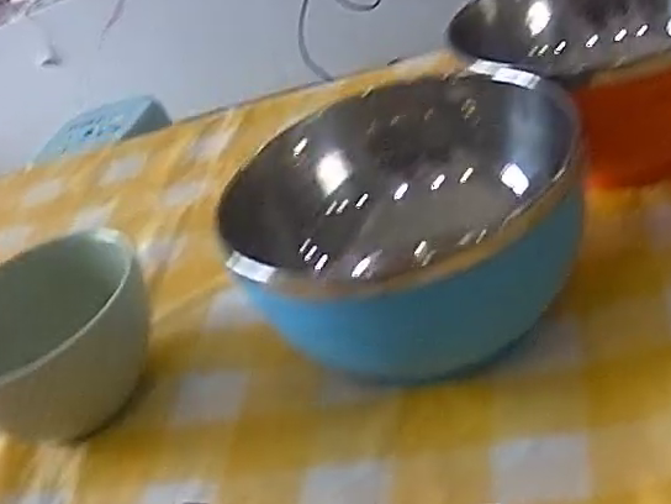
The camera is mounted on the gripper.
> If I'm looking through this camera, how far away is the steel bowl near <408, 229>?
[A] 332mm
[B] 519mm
A
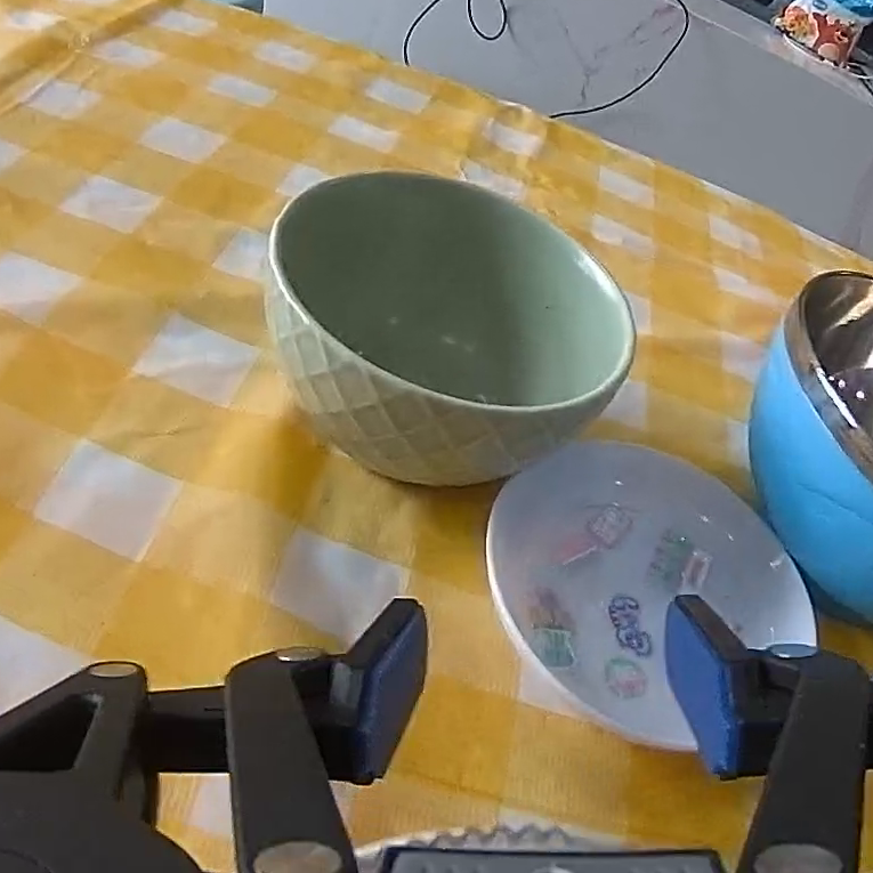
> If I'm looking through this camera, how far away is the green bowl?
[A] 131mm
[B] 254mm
B
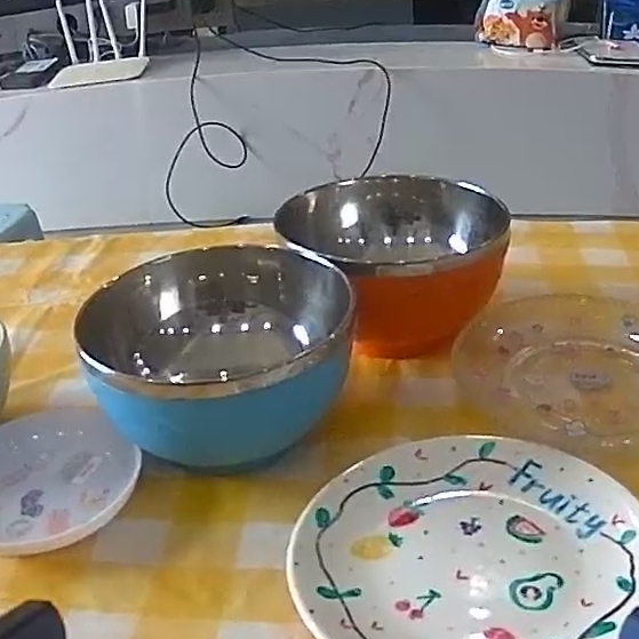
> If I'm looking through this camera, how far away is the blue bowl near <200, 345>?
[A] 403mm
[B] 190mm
A
